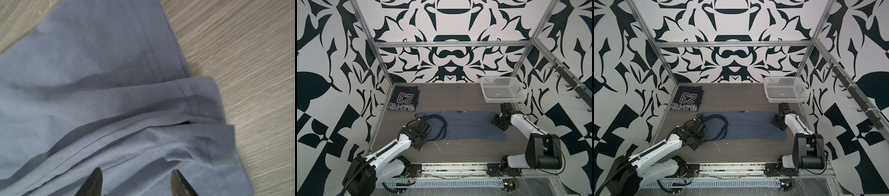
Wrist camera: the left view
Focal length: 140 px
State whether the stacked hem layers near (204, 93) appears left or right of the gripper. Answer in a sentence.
The stacked hem layers near (204, 93) is positioned to the gripper's right.

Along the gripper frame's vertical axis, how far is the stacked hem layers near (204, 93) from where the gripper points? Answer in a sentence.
Seen from the wrist camera, the stacked hem layers near (204, 93) sits off the gripper axis vertically, at 39 mm up.

